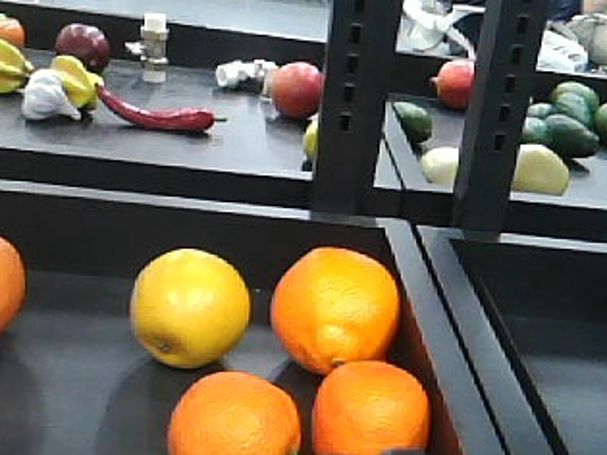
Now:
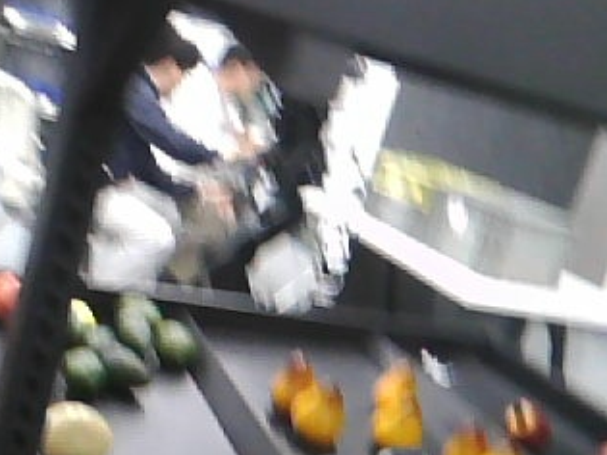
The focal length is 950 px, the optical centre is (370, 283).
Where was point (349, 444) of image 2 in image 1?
out of view
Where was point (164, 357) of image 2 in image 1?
[605, 134]
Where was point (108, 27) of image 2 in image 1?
out of view
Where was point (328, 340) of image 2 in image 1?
out of view
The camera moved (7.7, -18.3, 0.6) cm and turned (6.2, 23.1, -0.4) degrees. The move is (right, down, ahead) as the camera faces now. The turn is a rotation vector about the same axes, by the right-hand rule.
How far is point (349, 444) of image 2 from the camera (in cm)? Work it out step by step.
Match in image 1: out of view, so can't triangulate
Estimated depth ~ 141.0 cm
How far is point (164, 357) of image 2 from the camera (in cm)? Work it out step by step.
Match in image 1: (605, 134)
Lens distortion: small
Corrected for the turn = (605, 134) rotated by (-6.2, -23.1, 0.4) degrees = (216, 241)
Parallax in y = 241 - 357 = -116 px
Pixels from centre = 241 - 283 = -42 px
Depth = (focal length * move down - pixels from centre * move ahead) / parallax = (950 * (-18.3) - (-42) * 0.6) / (-116) = (-17385 - (-25.2)) / (-116) = -17359.8 / (-116) = 149.7 cm
